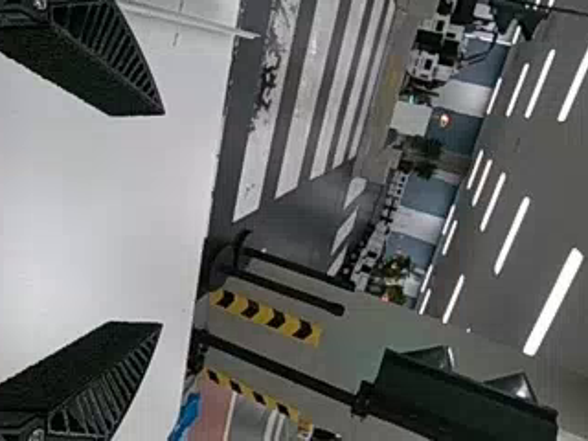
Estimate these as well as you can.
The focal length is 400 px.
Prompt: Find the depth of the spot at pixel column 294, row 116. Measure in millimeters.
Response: 3191 mm

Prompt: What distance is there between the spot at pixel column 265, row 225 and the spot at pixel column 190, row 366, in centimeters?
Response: 126.3 cm

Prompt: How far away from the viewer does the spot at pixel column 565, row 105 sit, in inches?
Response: 212.3 in

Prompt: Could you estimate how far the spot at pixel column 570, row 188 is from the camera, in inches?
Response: 170.7 in

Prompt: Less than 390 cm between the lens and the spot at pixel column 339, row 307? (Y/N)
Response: Y

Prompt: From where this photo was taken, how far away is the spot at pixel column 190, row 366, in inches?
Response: 103.4 in

